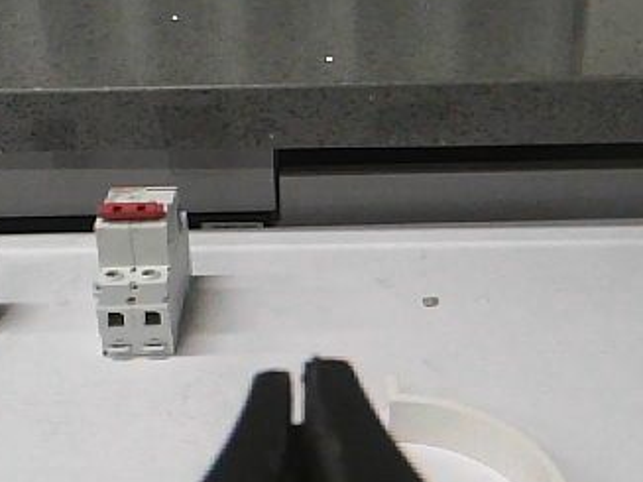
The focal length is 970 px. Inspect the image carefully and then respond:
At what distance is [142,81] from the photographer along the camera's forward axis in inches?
21.98

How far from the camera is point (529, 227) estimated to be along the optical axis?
598 millimetres

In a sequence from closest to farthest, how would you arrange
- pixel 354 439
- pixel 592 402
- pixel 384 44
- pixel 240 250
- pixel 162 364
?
pixel 354 439
pixel 592 402
pixel 162 364
pixel 240 250
pixel 384 44

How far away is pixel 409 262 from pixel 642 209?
156mm

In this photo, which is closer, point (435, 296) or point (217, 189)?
point (435, 296)

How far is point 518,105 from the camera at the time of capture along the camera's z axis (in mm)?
548

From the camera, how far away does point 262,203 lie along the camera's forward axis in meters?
0.605

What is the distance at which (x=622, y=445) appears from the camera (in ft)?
1.374

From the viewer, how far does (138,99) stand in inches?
21.51

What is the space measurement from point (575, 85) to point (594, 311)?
128 millimetres

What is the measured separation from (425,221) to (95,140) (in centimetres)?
20.9

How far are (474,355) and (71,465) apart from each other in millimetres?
195

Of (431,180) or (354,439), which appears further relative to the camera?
(431,180)

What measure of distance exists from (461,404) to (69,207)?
0.293m

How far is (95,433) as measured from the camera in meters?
0.429

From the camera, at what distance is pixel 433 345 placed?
0.486 meters

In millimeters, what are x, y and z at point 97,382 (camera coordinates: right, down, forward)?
(-106, 67, 463)

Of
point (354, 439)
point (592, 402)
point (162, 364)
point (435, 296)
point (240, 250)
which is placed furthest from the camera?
point (240, 250)

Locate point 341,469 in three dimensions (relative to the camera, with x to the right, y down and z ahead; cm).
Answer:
(0.2, 2.1, 9.0)

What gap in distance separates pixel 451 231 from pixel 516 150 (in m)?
0.065

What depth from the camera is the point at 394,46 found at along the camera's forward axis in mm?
610

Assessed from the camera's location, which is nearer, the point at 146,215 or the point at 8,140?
the point at 146,215

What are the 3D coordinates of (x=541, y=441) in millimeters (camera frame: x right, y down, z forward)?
(93, 85, 423)
